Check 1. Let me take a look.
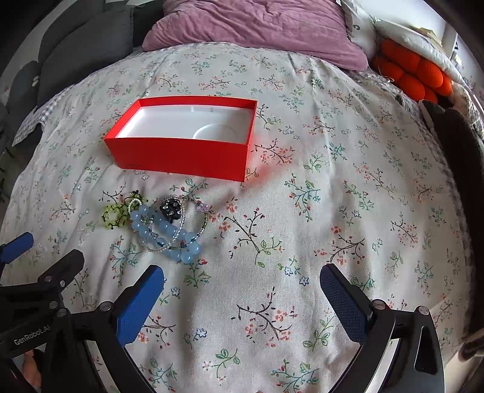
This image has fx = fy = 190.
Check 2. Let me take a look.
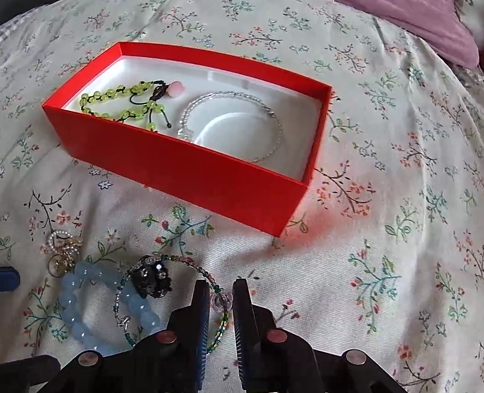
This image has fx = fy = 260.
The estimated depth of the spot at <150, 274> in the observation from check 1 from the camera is 9 centimetres.
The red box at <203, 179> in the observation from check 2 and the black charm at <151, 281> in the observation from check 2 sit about 6 centimetres from each other.
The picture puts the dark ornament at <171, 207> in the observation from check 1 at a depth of 18 centimetres.
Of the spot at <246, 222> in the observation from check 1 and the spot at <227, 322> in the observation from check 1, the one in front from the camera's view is the spot at <227, 322> in the observation from check 1.
